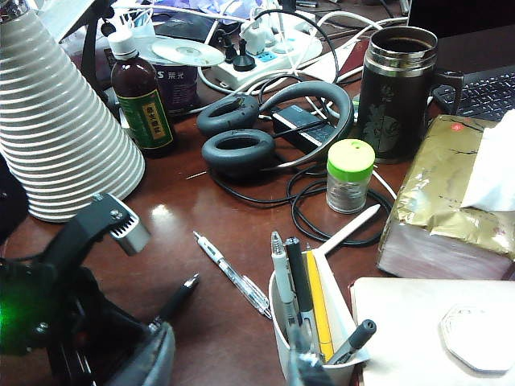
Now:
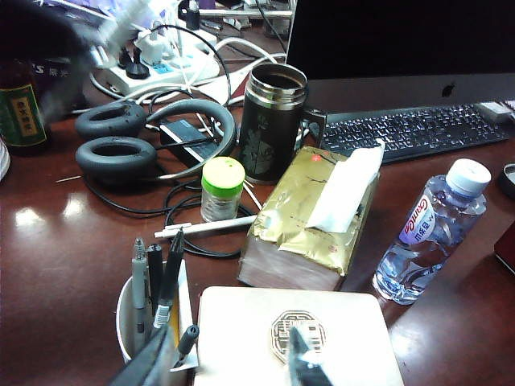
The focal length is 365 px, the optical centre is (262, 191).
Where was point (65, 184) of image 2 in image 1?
[194, 180]
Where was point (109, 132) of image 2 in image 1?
[228, 126]
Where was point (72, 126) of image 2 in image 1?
[193, 125]
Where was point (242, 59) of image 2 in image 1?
[344, 32]
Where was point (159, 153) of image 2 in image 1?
[276, 141]
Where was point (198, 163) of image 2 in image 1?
[316, 148]
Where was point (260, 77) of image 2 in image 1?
[381, 44]
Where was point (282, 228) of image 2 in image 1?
[431, 210]
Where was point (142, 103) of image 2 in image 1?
[251, 94]
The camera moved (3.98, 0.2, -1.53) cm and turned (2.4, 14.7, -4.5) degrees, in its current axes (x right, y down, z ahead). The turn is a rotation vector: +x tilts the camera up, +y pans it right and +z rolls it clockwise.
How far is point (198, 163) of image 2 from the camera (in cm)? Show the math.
In image 1: (316, 148)
Lens distortion: small
Corrected for the turn = (316, 148) rotated by (-2.4, -14.7, 4.5) degrees = (224, 164)
Shift in x = 224 - 198 = 26 px
Pixels from centre = 224 - 262 = -38 px
Depth = (focal length × move right - pixels from centre × move ahead) / shift = (365 × 3.98 - (-38) × (-1.53)) / 26 = (1452.7 - 58.14) / 26 = 1394.56 / 26 = 53.6 cm
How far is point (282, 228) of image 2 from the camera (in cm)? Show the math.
In image 1: (431, 210)
Lens distortion: small
Corrected for the turn = (431, 210) rotated by (-2.4, -14.7, 4.5) degrees = (325, 232)
Shift in x = 325 - 282 = 43 px
Pixels from centre = 325 - 262 = 63 px
Depth = (focal length × move right - pixels from centre × move ahead) / shift = (365 × 3.98 - 63 × (-1.53)) / 43 = (1452.7 - (-96.39)) / 43 = 1549.09 / 43 = 36.0 cm
